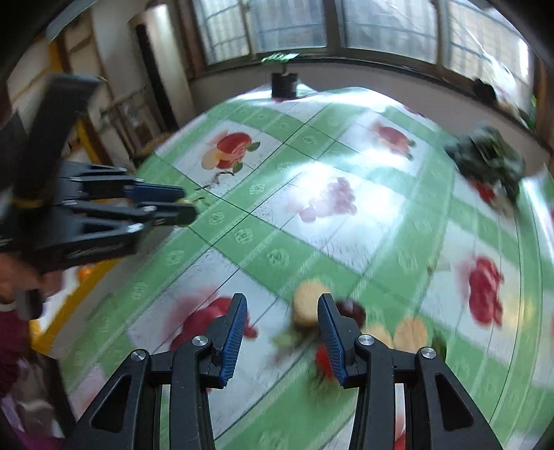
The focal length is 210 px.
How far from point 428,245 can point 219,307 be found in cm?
22.0

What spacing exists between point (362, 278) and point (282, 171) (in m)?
0.19

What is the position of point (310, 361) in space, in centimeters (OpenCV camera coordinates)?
(2.4, 8.7, 14.3)

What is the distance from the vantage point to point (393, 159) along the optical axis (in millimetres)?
284

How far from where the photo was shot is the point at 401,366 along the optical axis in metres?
0.06

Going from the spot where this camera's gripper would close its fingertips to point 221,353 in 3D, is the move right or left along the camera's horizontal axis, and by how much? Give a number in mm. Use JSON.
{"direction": "left", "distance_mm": 23}

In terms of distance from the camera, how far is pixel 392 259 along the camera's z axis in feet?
0.60

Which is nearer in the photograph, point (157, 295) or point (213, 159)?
point (157, 295)

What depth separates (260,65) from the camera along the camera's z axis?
1.08 metres

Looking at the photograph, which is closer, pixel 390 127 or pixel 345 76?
pixel 390 127

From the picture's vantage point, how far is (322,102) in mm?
340

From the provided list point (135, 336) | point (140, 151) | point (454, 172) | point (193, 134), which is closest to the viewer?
point (135, 336)

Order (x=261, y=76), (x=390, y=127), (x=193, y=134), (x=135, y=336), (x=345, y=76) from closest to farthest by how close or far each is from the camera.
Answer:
(x=135, y=336)
(x=390, y=127)
(x=193, y=134)
(x=345, y=76)
(x=261, y=76)

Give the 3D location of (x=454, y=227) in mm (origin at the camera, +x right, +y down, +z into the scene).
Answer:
(214, -22, 193)

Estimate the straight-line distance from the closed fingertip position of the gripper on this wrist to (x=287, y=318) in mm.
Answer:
45

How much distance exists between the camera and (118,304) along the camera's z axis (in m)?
0.19

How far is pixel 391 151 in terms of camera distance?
294 mm

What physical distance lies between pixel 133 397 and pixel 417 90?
50.80 inches

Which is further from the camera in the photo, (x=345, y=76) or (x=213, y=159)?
(x=345, y=76)

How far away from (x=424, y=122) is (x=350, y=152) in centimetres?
23.6

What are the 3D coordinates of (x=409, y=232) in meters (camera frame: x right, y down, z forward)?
(0.142, -0.015, 0.200)

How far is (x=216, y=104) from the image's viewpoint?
5.014 feet

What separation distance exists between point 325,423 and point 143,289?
0.22 meters

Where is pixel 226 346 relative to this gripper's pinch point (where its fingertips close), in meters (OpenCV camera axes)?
(-0.022, 0.003, -0.053)

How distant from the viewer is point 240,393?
0.13 metres

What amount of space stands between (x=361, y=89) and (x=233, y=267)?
1.572 ft

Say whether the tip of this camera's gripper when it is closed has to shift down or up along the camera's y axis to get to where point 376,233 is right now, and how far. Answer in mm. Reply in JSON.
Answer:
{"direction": "up", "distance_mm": 49}
